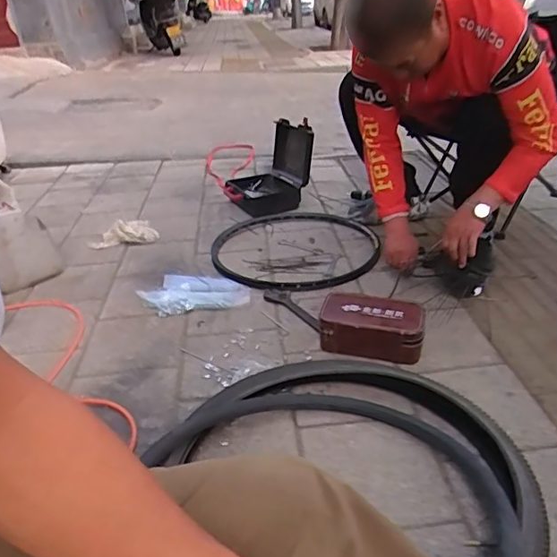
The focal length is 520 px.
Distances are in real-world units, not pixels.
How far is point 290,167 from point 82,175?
1.05m

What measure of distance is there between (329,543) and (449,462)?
0.53 meters

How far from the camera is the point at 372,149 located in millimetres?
1421

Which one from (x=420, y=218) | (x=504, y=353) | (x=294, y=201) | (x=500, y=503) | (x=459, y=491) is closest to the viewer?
(x=500, y=503)

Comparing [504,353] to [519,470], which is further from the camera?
[504,353]

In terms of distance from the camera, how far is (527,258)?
1.59m

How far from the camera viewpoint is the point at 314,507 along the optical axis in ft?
1.48

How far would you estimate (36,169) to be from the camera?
262.4cm

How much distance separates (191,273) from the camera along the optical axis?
5.099 ft

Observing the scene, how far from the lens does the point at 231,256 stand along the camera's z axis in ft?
5.51

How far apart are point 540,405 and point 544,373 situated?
95 millimetres

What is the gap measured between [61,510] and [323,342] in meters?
0.90

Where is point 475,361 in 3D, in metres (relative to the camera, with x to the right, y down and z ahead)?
(0.443, 0.187, 1.147)

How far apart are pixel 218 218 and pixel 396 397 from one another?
49.20 inches

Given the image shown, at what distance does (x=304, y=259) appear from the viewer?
5.454 ft

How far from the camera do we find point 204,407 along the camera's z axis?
3.403 feet

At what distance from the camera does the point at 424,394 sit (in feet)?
3.35

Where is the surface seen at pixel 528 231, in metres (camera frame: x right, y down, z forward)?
(0.855, -0.161, 1.749)

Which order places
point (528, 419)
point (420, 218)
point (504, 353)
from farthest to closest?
point (420, 218)
point (504, 353)
point (528, 419)

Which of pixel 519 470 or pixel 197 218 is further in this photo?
pixel 197 218

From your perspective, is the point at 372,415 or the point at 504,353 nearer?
the point at 372,415

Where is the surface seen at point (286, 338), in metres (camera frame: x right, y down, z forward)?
(0.019, 0.148, 1.280)

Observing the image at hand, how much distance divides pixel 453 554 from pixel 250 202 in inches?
56.99
